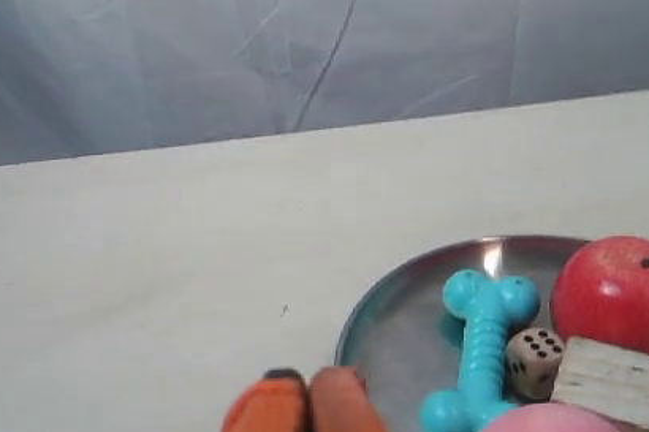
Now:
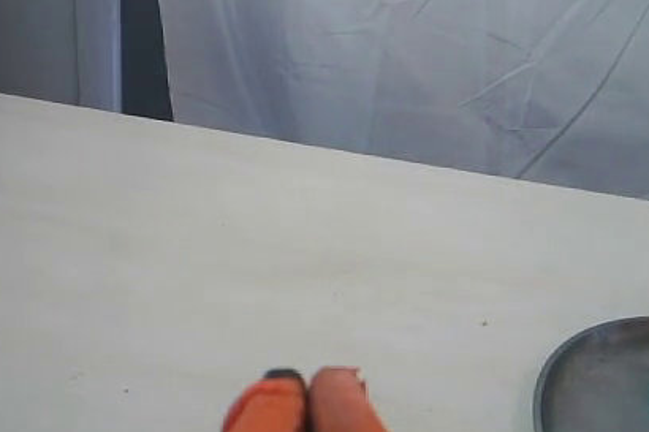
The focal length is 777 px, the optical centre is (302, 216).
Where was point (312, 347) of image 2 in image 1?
[126, 391]
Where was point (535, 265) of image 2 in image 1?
[322, 224]
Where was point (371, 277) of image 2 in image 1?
[171, 292]
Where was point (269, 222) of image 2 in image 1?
[60, 261]
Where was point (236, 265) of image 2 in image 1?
[34, 323]
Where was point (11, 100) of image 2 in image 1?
out of view
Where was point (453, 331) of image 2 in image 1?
[257, 325]
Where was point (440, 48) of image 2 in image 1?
[190, 13]
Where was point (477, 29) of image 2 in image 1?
out of view
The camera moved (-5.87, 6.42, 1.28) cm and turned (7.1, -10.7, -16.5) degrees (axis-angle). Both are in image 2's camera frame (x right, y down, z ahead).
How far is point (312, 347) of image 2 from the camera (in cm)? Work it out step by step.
Same point in image 1: (126, 391)
Lens distortion: small
With the camera's turn undone = (126, 391) rotated by (-7.1, 10.7, 16.5) degrees = (213, 450)
Disparity in y = 450 - 347 = 103 px
Pixels from centre = 450 - 216 = 234 px
Depth = (focal length · move down - pixels from centre · move ahead) / disparity = (777 · 6.42 - 234 · 1.28) / 103 = (4988.34 - 299.52) / 103 = 4688.82 / 103 = 45.5 cm
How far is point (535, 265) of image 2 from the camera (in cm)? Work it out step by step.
Same point in image 1: (322, 224)
Lens distortion: small
With the camera's turn undone = (322, 224) rotated by (-7.1, 10.7, 16.5) degrees = (451, 348)
Disparity in x = 451 - 535 = -84 px
Pixels from centre = 451 - 302 = 149 px
Depth = (focal length · move right - pixels from centre · move ahead) / disparity = (777 · (-5.87) - 149 · 1.28) / (-84) = (-4560.99 - 190.72) / (-84) = -4751.71 / (-84) = 56.6 cm
